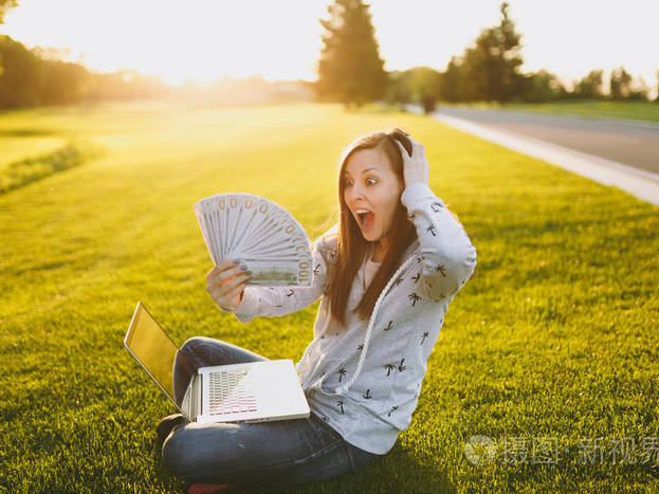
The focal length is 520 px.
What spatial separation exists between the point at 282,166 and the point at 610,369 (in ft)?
38.9

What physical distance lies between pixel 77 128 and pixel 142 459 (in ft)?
120

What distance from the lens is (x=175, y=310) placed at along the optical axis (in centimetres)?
461

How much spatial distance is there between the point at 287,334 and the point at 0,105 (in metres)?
67.6

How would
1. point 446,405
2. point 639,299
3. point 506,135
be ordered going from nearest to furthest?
point 446,405 → point 639,299 → point 506,135

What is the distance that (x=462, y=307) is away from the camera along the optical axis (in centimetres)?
436

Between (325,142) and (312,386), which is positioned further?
(325,142)

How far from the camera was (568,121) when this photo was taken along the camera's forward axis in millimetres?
22078

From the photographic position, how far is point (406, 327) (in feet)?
6.84

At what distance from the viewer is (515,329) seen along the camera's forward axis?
3.87 meters

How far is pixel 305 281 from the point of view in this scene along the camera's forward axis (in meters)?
2.06

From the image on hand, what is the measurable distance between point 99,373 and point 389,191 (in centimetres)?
247

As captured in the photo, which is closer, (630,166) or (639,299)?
(639,299)

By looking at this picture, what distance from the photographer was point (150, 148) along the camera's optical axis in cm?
2257

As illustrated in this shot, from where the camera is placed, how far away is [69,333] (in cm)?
417

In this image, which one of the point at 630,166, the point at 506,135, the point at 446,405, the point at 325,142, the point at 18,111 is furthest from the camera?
the point at 18,111

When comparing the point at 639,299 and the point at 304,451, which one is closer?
the point at 304,451

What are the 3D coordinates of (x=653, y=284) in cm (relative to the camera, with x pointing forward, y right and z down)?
(434, 271, 31)

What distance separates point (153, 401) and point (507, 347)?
2349 mm

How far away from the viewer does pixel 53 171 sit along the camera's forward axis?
15.5m

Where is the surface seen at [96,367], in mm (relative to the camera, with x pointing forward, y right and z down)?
(3556, -1600, 829)

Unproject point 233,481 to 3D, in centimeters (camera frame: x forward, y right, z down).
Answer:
(201, -37, 91)

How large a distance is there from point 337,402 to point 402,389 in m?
0.27
